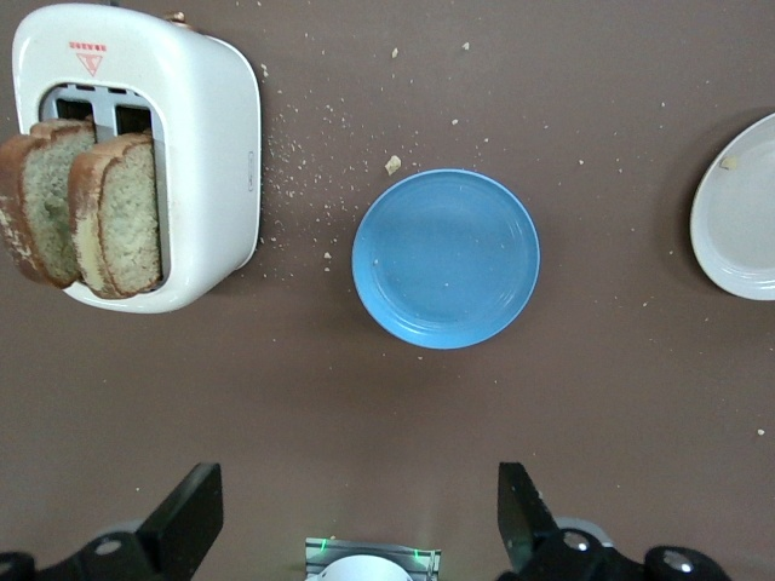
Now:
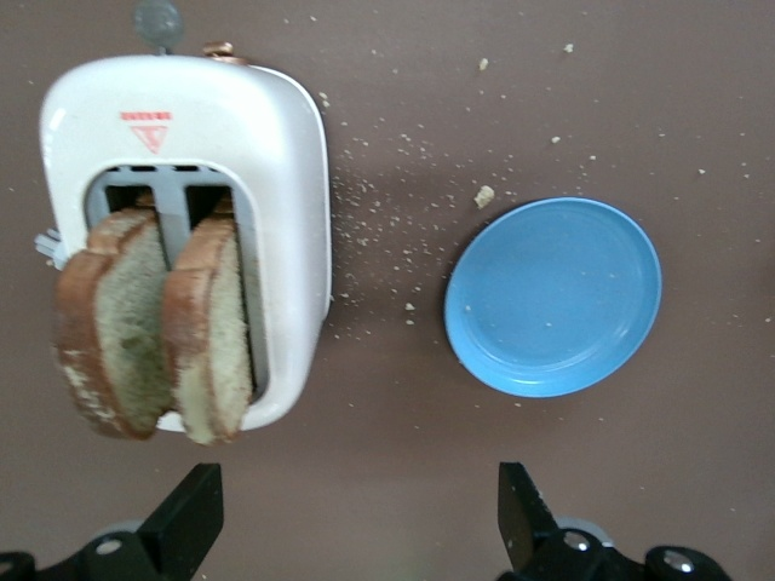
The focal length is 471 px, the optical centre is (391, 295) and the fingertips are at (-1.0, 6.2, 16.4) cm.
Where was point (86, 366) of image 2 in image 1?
[11, 209]
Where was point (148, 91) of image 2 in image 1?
[91, 28]
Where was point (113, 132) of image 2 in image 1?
[63, 56]
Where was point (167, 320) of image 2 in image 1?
[73, 182]
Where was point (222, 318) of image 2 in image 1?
[126, 202]
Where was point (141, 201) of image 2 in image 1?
[87, 118]
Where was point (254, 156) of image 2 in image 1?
[167, 87]
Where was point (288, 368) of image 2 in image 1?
[186, 260]
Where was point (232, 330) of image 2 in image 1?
[139, 219]
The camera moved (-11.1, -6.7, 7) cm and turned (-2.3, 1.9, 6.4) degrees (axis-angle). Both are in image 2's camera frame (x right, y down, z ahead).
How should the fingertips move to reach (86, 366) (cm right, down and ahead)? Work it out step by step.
In image 1: (11, 209)
Lens distortion: small
Without the rotation = (11, 209) rotated by (2.3, -1.9, -6.4) degrees = (-27, 232)
Disparity in y = 232 − 366 = -134 px
Pixels from centre = 232 − 295 = -63 px
Depth = (focal length × move down − pixels from centre × move ahead) / disparity = (471 × (-6.7) − (-63) × 7) / (-134) = (-3155.7 − (-441)) / (-134) = -2714.7 / (-134) = 20.3 cm
Right of the camera ≈ -13.3 cm
Down from the camera ≈ 3.1 cm
Offset = (right, down, depth) − fingertips = (-13.3, 3.1, 20.3) − (-1.0, 6.2, 16.4) = (-12.3, -3.1, 3.9) cm
Between the fingers? no
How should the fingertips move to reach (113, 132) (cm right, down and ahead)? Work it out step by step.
In image 1: (63, 56)
Lens distortion: small
Without the rotation = (63, 56) rotated by (2.3, -1.9, -6.4) degrees = (5, 66)
Disparity in x = 5 − 113 = -108 px
Pixels from centre = 5 − 391 = -386 px
Depth = (focal length × move right − pixels from centre × move ahead) / disparity = (471 × (-11.1) − (-386) × 7) / (-108) = (-5228.1 − (-2702)) / (-108) = -2526.1 / (-108) = 23.4 cm
Right of the camera ≈ -14.0 cm
Down from the camera ≈ -8.2 cm
Offset = (right, down, depth) − fingertips = (-14.0, -8.2, 23.4) − (-1.0, 6.2, 16.4) = (-13.0, -14.4, 7.0) cm
Between the fingers? no
